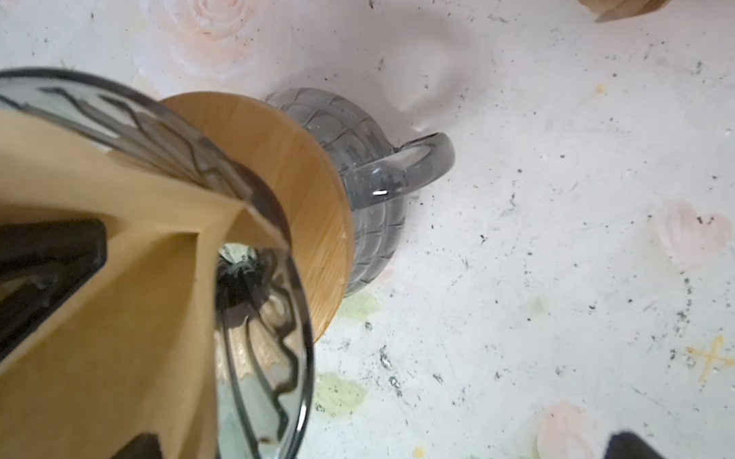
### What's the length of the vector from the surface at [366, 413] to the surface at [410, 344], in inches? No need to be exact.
2 inches

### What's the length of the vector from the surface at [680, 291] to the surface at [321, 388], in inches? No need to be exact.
8 inches

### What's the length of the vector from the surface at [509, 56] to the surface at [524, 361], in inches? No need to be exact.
6 inches

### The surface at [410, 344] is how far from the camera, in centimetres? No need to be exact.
28 centimetres

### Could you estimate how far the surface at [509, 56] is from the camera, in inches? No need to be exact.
9 inches

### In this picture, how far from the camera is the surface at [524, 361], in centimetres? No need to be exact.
27 centimetres

